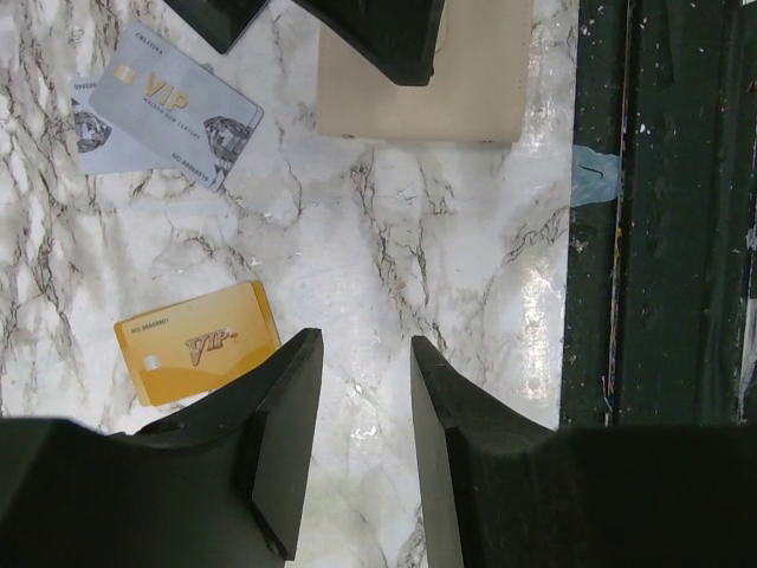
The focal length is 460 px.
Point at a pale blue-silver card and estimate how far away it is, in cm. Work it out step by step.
Location: (180, 111)
Opposite edges: (110, 62), (240, 153)
Span in pixels = sqrt((240 - 110)^2 + (153 - 62)^2) = 159 px
True span ≈ 9.1 cm
Depth = focal length * true span / span in pixels = 460 * 9.1 / 159 = 26.3 cm
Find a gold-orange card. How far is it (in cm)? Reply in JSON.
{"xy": [187, 348], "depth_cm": 27.3}
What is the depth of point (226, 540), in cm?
6.9
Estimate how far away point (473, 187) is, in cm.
24.9
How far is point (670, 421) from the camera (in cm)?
25.6
